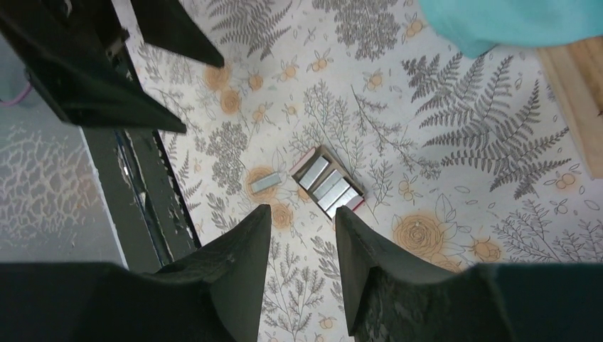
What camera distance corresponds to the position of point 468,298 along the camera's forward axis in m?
0.035

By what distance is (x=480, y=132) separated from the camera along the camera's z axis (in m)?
0.264

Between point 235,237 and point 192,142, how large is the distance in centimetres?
31.3

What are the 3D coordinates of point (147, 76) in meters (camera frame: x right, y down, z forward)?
(-0.213, -0.133, 0.414)

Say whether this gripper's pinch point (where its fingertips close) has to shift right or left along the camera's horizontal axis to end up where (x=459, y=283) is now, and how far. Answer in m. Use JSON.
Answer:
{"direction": "right", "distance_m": 0.020}

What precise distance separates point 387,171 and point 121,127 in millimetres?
228

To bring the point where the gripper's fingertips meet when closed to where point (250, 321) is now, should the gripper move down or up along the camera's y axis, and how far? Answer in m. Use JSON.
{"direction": "down", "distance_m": 0.027}

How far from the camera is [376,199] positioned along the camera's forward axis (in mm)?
296

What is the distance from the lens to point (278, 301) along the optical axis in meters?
0.334

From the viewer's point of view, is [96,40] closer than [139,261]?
Yes

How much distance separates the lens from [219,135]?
1.206 ft

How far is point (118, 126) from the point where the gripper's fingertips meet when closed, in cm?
16.9

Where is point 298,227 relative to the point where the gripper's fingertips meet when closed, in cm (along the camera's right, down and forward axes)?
(-0.6, 3.8, 17.7)

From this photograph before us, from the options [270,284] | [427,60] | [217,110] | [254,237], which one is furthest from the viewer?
[217,110]

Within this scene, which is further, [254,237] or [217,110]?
[217,110]

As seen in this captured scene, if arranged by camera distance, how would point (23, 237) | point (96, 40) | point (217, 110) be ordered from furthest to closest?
point (23, 237) > point (217, 110) > point (96, 40)

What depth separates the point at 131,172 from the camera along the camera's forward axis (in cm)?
42.1

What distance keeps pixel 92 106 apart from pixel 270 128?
169 millimetres

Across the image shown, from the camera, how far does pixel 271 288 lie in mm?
337

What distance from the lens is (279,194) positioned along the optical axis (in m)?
0.336

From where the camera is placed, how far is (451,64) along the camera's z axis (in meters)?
0.273

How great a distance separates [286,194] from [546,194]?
0.231 m

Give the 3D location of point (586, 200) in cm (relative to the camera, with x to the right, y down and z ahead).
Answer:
(21.8, 2.0, 23.6)

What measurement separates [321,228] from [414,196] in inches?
3.85

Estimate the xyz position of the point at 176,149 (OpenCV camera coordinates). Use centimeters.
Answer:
(-16.3, -3.1, 39.2)

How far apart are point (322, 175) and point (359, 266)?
23.0 centimetres

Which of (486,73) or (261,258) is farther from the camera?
(486,73)
